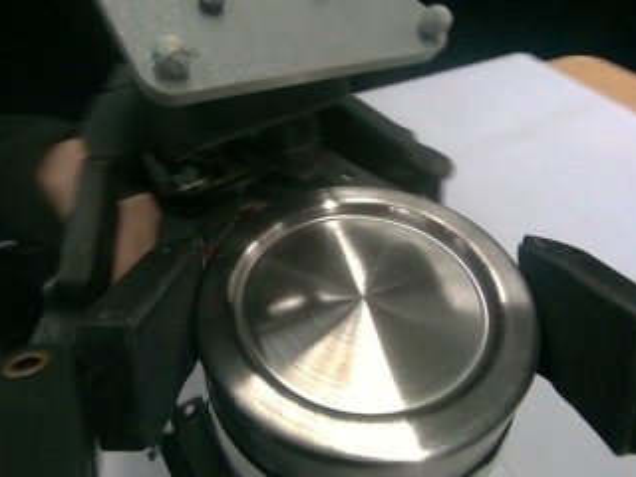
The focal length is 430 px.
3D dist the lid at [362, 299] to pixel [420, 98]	44.7 cm
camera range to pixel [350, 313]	7.8 cm
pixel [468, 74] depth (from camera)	51.0 cm
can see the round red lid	no
